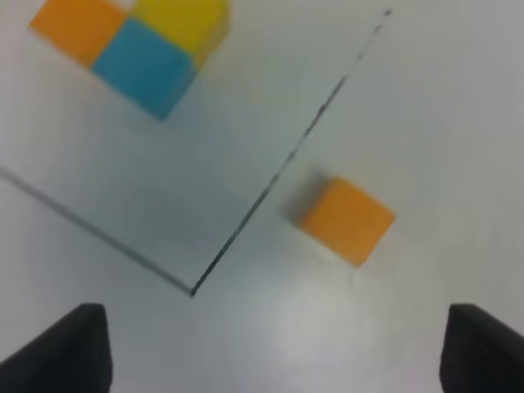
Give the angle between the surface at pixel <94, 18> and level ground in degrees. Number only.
2
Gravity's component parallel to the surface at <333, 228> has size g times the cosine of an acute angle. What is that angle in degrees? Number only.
85
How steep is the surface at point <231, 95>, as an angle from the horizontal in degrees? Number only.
0
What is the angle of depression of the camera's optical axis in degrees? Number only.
89
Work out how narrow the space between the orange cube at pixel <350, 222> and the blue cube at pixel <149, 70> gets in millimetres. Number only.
114
